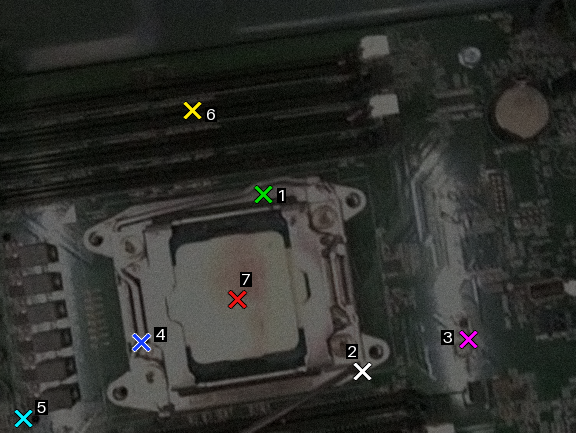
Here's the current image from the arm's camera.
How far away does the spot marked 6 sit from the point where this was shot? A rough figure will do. 224 mm
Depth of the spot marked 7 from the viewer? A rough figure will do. 214 mm
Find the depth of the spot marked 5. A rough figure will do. 211 mm
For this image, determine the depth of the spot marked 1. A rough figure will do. 225 mm
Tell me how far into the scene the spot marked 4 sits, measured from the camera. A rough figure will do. 213 mm
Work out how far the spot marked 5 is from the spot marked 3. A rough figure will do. 167 mm
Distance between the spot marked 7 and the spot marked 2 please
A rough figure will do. 54 mm
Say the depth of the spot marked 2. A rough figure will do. 224 mm
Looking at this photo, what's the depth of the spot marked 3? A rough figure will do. 230 mm
